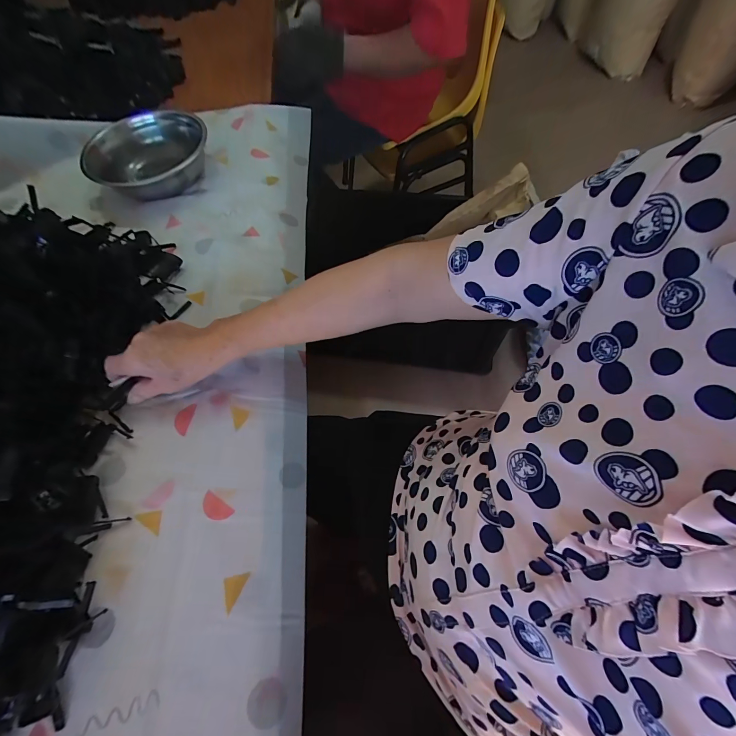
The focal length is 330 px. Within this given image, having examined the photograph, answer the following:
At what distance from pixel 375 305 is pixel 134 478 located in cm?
32.4

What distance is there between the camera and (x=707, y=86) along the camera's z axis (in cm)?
127.3

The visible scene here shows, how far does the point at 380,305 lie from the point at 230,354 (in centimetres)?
16.9

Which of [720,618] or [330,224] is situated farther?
[330,224]

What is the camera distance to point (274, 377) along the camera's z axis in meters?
0.415

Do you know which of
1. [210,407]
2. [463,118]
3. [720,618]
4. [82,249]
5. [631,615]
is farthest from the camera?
[463,118]

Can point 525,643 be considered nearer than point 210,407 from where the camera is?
Yes

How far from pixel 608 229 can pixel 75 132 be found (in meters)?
0.858

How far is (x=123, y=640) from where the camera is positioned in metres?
0.301

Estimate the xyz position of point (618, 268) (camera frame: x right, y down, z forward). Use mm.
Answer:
(149, -59, 198)

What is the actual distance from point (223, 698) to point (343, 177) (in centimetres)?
145.9

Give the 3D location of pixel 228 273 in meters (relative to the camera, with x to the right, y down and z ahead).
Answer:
(-0.200, -0.136, 0.478)

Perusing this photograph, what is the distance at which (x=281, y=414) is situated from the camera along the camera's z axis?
396mm

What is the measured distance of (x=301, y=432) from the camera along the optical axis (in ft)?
1.295

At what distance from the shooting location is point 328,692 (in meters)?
0.402

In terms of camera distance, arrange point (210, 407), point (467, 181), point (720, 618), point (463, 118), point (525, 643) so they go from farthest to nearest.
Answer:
1. point (467, 181)
2. point (463, 118)
3. point (210, 407)
4. point (525, 643)
5. point (720, 618)

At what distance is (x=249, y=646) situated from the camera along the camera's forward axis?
295mm

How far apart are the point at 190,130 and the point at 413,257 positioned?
559 mm

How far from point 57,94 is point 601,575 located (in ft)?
3.683

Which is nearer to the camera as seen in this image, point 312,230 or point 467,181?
point 312,230

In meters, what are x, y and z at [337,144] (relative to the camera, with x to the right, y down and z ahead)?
(-0.084, -0.626, 0.934)

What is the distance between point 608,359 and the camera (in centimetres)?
20.9

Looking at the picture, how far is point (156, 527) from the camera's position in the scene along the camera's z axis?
1.128 ft
